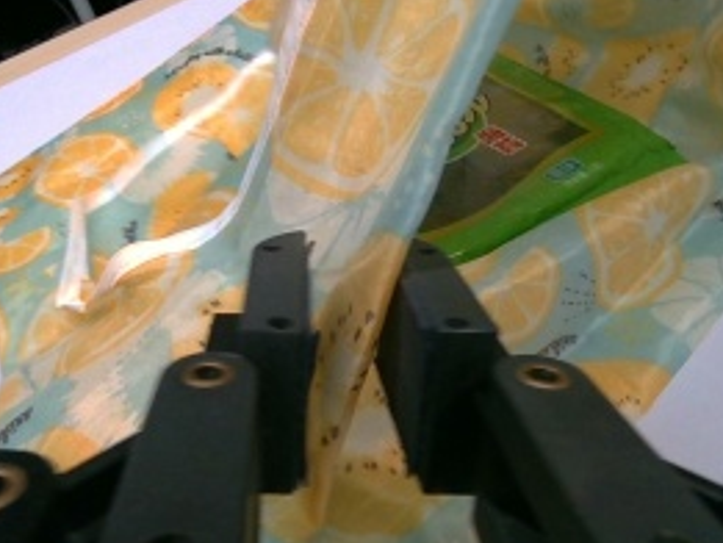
(1) I'm checking: the surface at (677, 439) further than 0.3 m from the camera?
Solution: No
(2) What's the depth of the surface at (18, 264) in this frame? (in m) A rough figure will do.
Solution: Roughly 0.23 m
(3) Give the depth of the pale ribbon strip at (175, 245) relative to the camera. (in m) A rough figure will do.
Solution: Roughly 0.22 m
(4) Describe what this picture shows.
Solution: A black gripper has its jaws on either side of a fold of fruit-patterned material, with a white ribbon on the left and a green packet lying behind the fold.
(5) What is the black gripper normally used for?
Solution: Gripping and holding objects.
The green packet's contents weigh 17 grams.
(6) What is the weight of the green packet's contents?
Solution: The green packet's contents weigh 17 grams.
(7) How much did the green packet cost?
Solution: The photo doesn't show what the green packet cost, so I can't tell.
(8) distance from camera to the bag at (369, 78)? (in m) A rough figure will do.
Solution: Roughly 0.11 m
